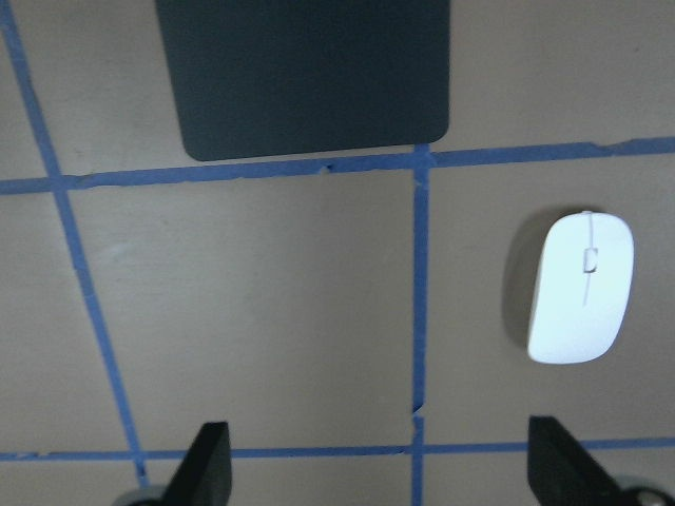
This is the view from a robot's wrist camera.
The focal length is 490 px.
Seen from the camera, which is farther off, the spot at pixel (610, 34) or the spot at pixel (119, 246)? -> spot at pixel (119, 246)
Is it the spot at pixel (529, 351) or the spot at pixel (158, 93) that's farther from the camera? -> spot at pixel (529, 351)
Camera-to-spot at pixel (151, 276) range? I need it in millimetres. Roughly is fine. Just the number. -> 344
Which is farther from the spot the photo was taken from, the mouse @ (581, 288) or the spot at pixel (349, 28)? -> mouse @ (581, 288)
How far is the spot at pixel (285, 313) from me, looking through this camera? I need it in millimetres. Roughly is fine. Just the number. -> 353
